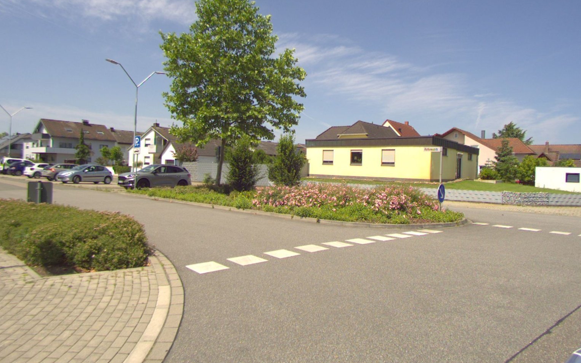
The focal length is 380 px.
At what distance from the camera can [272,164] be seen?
16698 millimetres

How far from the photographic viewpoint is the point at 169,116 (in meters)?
19.7

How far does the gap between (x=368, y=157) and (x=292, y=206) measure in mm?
20850

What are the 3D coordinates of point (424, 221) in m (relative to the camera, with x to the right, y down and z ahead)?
(3.90, 1.12, 11.18)

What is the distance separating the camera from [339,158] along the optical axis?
113 ft

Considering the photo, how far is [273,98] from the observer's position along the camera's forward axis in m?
18.0

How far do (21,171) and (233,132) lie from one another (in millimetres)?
32850

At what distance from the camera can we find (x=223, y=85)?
697 inches

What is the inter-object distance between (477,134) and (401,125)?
65.9 ft

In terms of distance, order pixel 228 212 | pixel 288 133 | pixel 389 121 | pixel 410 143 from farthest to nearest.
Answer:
pixel 389 121 > pixel 410 143 > pixel 288 133 > pixel 228 212

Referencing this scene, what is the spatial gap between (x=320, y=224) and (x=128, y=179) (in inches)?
593

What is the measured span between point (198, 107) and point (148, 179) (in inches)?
260

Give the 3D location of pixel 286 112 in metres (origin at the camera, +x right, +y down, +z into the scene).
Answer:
(-0.20, -3.60, 20.33)

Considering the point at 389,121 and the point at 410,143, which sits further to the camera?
the point at 389,121

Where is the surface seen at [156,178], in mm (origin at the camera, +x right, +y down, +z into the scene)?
(-8126, -205, 22740)

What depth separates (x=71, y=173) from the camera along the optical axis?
27355mm

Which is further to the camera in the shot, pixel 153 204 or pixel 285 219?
pixel 153 204

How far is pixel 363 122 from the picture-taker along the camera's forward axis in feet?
173

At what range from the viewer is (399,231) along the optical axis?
9785mm

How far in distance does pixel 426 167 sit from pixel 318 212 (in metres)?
20.5

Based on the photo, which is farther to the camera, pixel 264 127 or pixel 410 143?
pixel 410 143

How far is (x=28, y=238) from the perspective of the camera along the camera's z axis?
5655 mm

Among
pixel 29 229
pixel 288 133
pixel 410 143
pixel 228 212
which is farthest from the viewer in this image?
pixel 410 143
